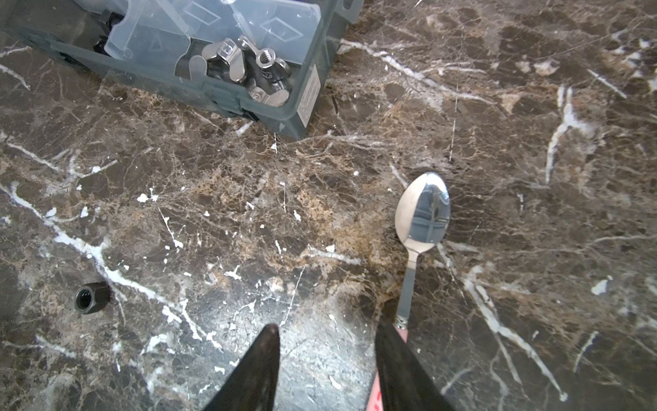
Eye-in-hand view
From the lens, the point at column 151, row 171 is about 21.3 centimetres away.
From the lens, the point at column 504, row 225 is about 16.0 centimetres away.
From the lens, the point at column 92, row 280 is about 20.4 centimetres away.
